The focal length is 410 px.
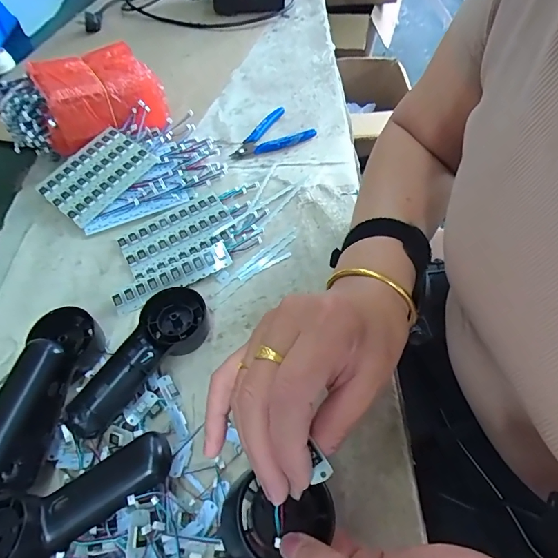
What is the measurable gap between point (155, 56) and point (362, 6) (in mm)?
1419

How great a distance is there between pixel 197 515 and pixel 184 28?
811mm

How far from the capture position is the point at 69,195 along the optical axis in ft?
1.657

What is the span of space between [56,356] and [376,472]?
281 mm

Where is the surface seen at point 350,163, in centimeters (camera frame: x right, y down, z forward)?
(9.3, -15.1, 53.6)

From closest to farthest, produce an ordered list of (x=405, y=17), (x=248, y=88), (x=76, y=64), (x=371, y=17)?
(x=76, y=64), (x=248, y=88), (x=371, y=17), (x=405, y=17)

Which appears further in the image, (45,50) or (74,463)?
(45,50)

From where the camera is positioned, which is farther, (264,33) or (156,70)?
(264,33)

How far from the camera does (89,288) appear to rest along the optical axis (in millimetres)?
445

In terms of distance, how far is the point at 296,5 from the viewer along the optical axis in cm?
81.0

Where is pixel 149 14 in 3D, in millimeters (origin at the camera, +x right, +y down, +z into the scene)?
(-263, -537, 833)

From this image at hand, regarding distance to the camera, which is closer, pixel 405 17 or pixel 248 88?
pixel 248 88

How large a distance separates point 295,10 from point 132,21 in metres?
0.335

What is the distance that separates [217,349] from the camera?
0.392 m

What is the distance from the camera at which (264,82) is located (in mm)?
669

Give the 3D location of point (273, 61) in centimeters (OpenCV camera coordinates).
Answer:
(-1.0, -37.4, 70.6)

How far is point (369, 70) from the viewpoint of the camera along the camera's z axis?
60.68 inches

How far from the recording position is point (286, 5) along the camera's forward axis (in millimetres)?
804

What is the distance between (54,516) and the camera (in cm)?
28.8

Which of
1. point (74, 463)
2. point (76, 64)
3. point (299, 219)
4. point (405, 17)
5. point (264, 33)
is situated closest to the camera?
point (74, 463)

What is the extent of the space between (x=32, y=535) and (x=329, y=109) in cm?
59.8

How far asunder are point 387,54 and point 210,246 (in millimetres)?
1918

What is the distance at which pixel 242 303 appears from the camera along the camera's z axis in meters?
0.420
